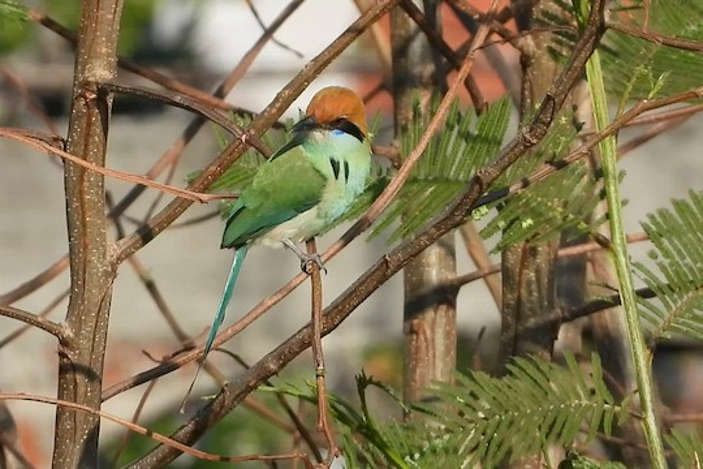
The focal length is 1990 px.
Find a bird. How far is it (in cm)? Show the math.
Position in the image: (300, 188)
Endpoints: (180, 409), (359, 97)
Span in pixels = √((359 - 180)² + (409 - 97)²) = 360 px
Physical span ≈ 34.1 cm
Distance = focal length × physical span / span in pixels = 1990 × 34.1 / 360 = 188.5 cm
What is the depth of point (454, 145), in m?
1.626
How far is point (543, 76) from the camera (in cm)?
173.7
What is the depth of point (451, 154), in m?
1.622
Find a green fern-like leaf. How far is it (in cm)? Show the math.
Position in the image: (444, 163)
Endpoints: (375, 235), (500, 99)
Span in pixels = √((500 - 375)² + (235 - 99)²) = 185 px
Physical span ≈ 15.0 cm
Distance = focal length × physical span / span in pixels = 1990 × 15.0 / 185 = 161.4 cm
